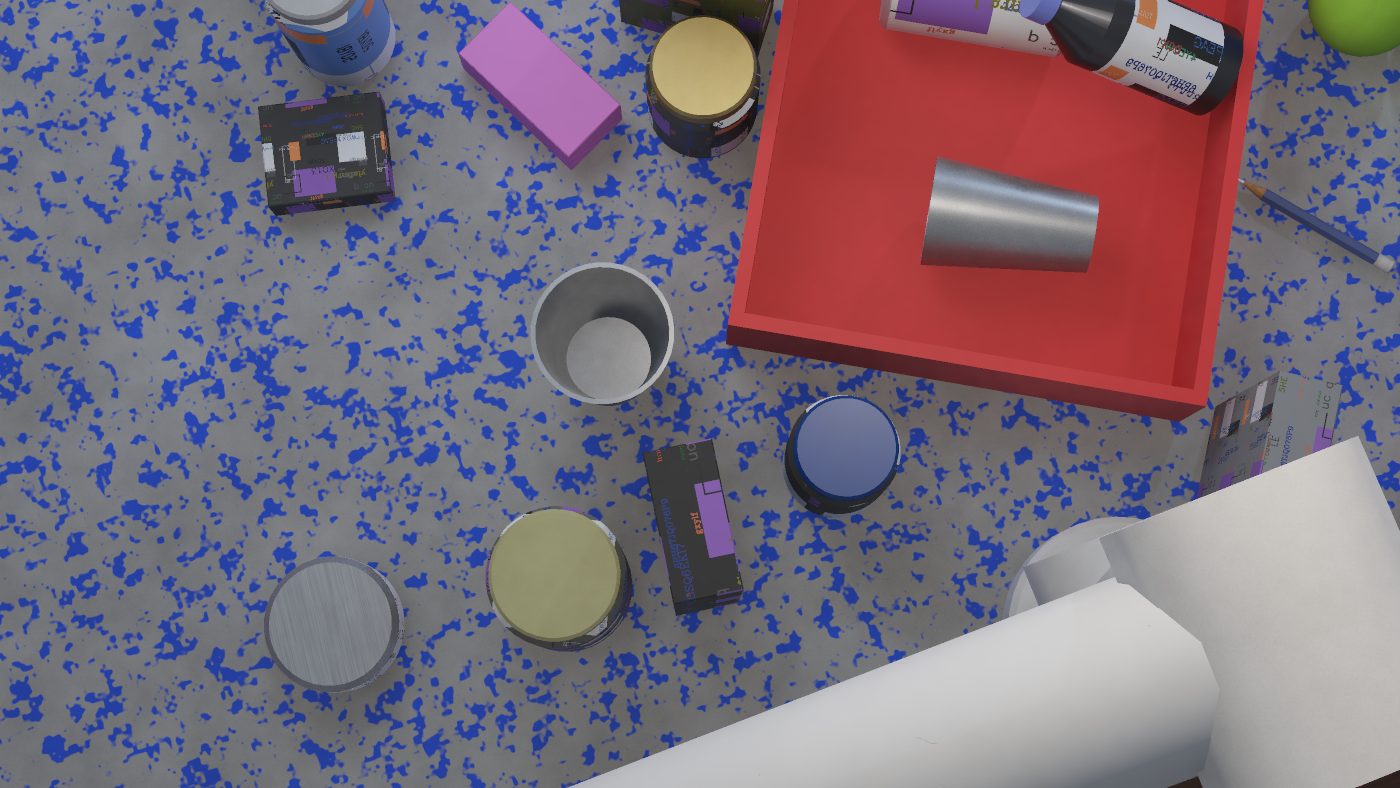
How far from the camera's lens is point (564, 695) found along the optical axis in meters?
1.376

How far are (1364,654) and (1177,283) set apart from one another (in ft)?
2.141

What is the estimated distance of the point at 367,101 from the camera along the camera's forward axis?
140.1 cm

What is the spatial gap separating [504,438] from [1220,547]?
684 millimetres

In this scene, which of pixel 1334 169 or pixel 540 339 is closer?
pixel 540 339

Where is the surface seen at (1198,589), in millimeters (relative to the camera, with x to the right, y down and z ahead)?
(185, 73, 800)

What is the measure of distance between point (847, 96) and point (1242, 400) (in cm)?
32.7

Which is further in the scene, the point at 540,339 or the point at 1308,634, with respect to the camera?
the point at 540,339

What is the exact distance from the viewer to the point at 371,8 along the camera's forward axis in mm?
1335

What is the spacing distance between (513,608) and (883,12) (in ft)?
1.502

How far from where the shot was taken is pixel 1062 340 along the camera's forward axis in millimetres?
1406

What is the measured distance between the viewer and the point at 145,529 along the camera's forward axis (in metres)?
1.390

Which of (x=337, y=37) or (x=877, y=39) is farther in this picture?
(x=877, y=39)

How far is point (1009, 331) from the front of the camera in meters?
1.406

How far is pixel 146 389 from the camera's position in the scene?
55.21 inches

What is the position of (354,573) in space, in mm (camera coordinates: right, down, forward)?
(-217, 113, 1351)

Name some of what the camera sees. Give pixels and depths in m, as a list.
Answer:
- block (540, 86): 1.393 m

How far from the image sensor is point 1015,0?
4.500ft
